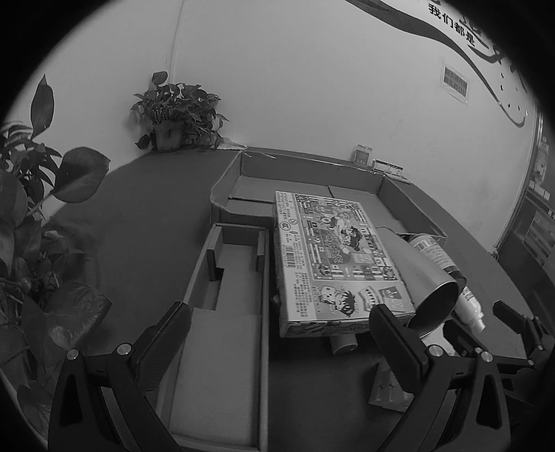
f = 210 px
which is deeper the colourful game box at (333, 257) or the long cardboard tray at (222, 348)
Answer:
The colourful game box.
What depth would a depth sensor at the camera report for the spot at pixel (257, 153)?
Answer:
0.526 m.
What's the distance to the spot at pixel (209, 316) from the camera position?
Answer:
0.178 m.
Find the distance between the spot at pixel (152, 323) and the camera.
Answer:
0.196 m.
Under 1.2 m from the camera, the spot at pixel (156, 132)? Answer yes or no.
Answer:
Yes.
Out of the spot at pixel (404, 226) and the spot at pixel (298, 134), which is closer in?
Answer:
The spot at pixel (404, 226).
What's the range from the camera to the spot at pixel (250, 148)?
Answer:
1.001 m.
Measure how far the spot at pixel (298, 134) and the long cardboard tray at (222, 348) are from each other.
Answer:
1.040 m.
